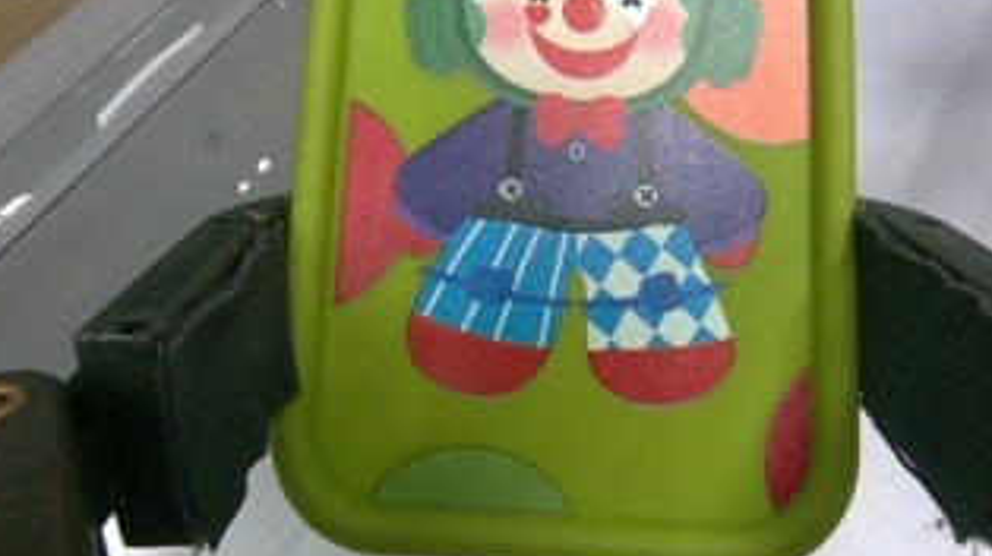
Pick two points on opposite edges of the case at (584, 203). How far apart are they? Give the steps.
True span ≈ 6.8 cm
Edges: (295, 203), (851, 203)
Apparent span = 851 − 295 = 556 px
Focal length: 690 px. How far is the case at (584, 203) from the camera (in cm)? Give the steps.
Depth = focal length × true span / apparent span = 690 × 6.8 / 556 = 8.4 cm
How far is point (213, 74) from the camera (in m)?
0.285
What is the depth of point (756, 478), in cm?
8.1
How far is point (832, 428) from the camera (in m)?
0.081
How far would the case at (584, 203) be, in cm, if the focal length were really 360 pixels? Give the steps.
Depth = focal length × true span / apparent span = 360 × 6.8 / 556 = 4.4 cm
